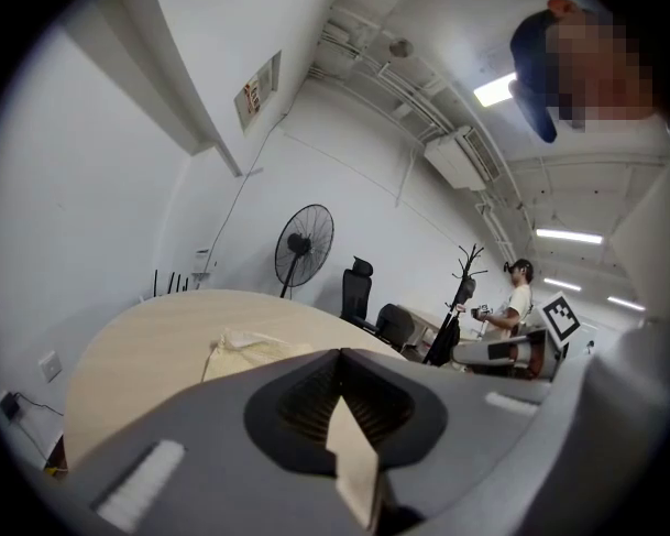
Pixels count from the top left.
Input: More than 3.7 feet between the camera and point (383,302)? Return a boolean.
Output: true
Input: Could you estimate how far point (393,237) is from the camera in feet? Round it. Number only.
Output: 7
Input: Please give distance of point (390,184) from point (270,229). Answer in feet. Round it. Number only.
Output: 5
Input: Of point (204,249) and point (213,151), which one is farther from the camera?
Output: point (204,249)
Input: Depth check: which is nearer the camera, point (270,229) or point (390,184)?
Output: point (270,229)
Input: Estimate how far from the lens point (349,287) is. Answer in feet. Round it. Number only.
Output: 5
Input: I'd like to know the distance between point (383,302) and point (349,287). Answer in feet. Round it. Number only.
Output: 3
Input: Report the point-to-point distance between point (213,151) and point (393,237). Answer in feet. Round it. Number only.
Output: 7
